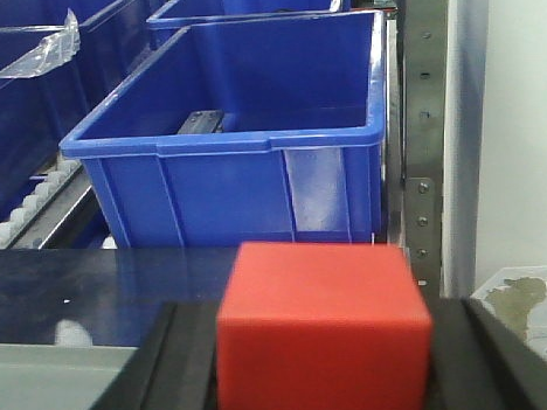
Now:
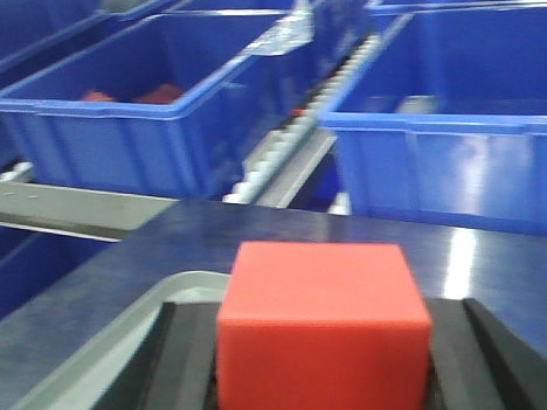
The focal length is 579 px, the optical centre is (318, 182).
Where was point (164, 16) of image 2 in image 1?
out of view
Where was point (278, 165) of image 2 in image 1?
[48, 198]
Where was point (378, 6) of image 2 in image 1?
[158, 19]
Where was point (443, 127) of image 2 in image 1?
[190, 148]
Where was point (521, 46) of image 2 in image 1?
[301, 55]
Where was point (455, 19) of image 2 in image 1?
[234, 31]
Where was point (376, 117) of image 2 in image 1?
[126, 141]
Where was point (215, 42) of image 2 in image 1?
out of view
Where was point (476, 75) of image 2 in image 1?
[264, 86]
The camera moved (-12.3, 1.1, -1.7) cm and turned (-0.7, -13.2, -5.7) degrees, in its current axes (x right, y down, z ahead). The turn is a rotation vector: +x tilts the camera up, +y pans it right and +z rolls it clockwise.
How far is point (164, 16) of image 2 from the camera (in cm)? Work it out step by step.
In image 1: out of view, so can't triangulate
Depth by eye ≈ 123.3 cm
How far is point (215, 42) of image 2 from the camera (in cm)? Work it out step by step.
In image 1: out of view, so can't triangulate
Depth by eye ≈ 121.5 cm
